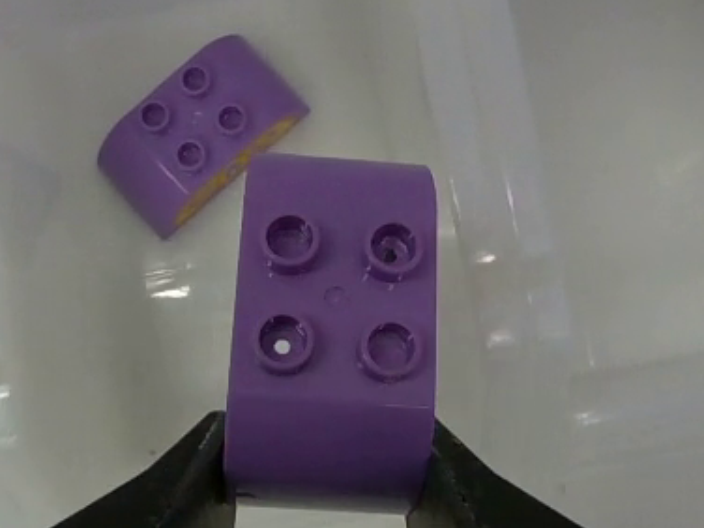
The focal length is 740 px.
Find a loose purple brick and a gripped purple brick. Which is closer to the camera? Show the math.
Loose purple brick: at (199, 133), depth ≈ 21.8 cm
Gripped purple brick: at (330, 330), depth ≈ 11.9 cm
Depths: 11.9 < 21.8
Closer: gripped purple brick
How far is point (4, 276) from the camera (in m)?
0.16
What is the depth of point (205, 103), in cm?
21.9
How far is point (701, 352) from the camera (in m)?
0.23
